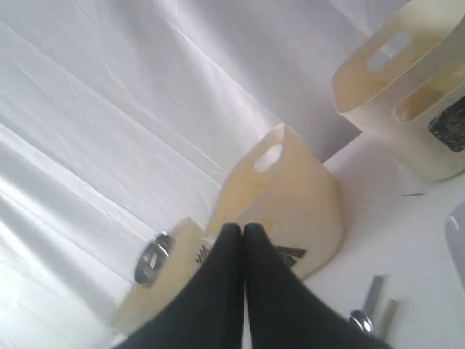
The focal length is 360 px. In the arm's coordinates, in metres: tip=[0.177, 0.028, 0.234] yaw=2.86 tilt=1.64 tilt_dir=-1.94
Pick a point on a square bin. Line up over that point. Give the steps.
Square bin: pixel (415, 102)
Where the gripper would land: below the picture
Error right in the picture ≈ 0.154 m
Error up in the picture ≈ 0.267 m
Picture right, in the arm's axes = (cos(yaw), sin(yaw)) = (cos(2.86), sin(2.86)) = (-0.961, 0.278)
Picture up, in the arm's axes = (-sin(yaw), cos(yaw)) = (-0.278, -0.961)
Move = error right * picture right + error up * picture up = 0.154 * (-0.961, 0.278) + 0.267 * (-0.278, -0.961) = (-0.222, -0.214) m
Target = tip + move = (0.177, 0.028) + (-0.222, -0.214) = (-0.045, -0.186) m
Length of the move = sqrt((-0.222)^2 + (-0.214)^2) = 0.308 m
Lined up before moving (within 0.02 m)? 0.308 >= 0.02, so no
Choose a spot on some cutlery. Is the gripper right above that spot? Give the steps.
Cutlery: pixel (370, 309)
Where the gripper would land: below the picture
Error right in the picture ≈ -0.037 m
Error up in the picture ≈ 0.243 m
Picture right, in the arm's axes = (cos(yaw), sin(yaw)) = (cos(2.86), sin(2.86)) = (-0.961, 0.278)
Picture up, in the arm's axes = (-sin(yaw), cos(yaw)) = (-0.278, -0.961)
Move = error right * picture right + error up * picture up = -0.037 * (-0.961, 0.278) + 0.243 * (-0.278, -0.961) = (-0.032, -0.244) m
Target = tip + move = (0.177, 0.028) + (-0.032, -0.244) = (0.145, -0.216) m
Length of the move = sqrt((-0.032)^2 + (-0.244)^2) = 0.246 m
Lined up (within 0.02 m)? 0.246 >= 0.02, so no
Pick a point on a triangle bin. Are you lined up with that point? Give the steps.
Triangle bin: pixel (291, 195)
Where the gripper would land: below the picture
Error right in the picture ≈ -0.021 m
Error up in the picture ≈ 0.381 m
Picture right, in the arm's axes = (cos(yaw), sin(yaw)) = (cos(2.86), sin(2.86)) = (-0.961, 0.278)
Picture up, in the arm's axes = (-sin(yaw), cos(yaw)) = (-0.278, -0.961)
Move = error right * picture right + error up * picture up = -0.021 * (-0.961, 0.278) + 0.381 * (-0.278, -0.961) = (-0.086, -0.372) m
Target = tip + move = (0.177, 0.028) + (-0.086, -0.372) = (0.091, -0.344) m
Length of the move = sqrt((-0.086)^2 + (-0.372)^2) = 0.382 m
Lined up (within 0.02 m)? 0.382 >= 0.02, so no
